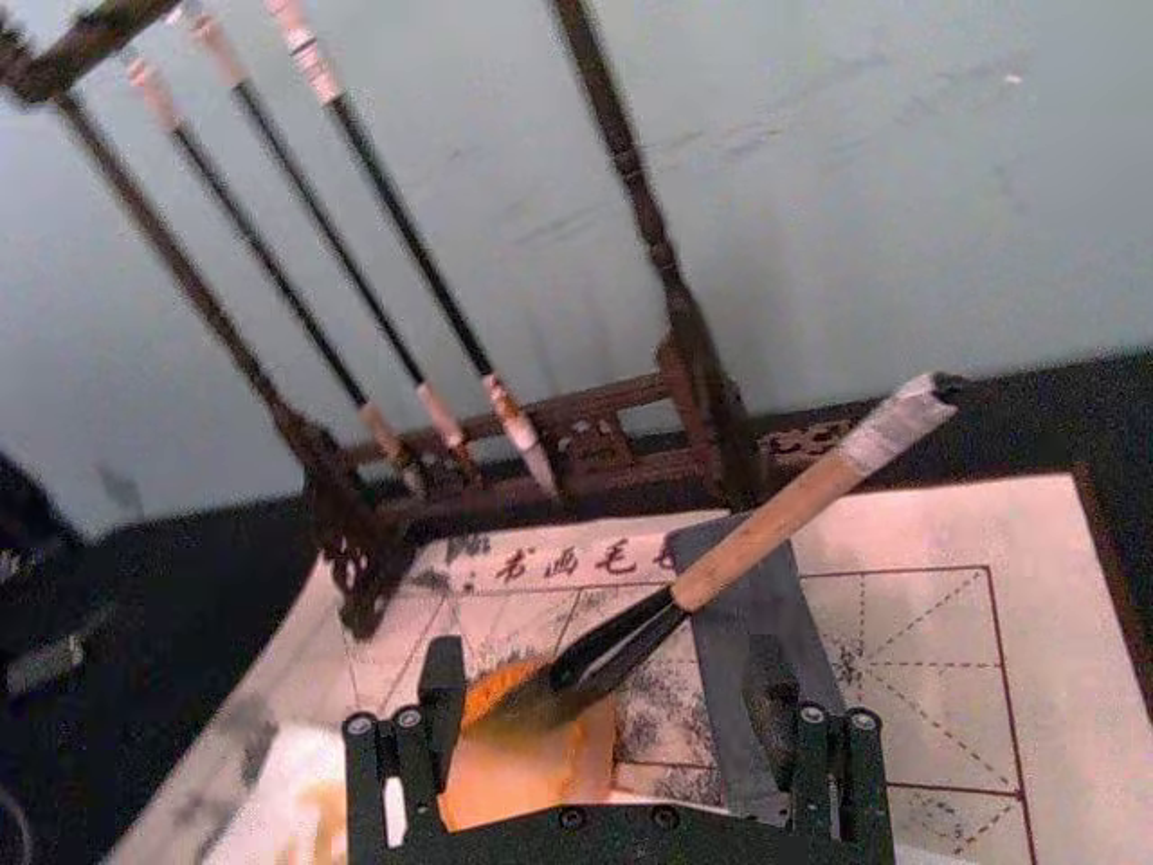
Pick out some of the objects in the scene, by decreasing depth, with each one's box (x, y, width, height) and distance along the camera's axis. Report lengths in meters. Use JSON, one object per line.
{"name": "dark wooden brush stand", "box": [0, 0, 769, 636], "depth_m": 0.460}
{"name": "orange sponge", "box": [440, 658, 176, 173], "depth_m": 0.309}
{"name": "wooden handle paint brush", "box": [468, 373, 492, 371], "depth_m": 0.295}
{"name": "calligraphy practice sheet", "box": [112, 476, 1041, 389], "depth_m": 0.282}
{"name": "gray cloth strip", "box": [668, 515, 177, 310], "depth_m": 0.259}

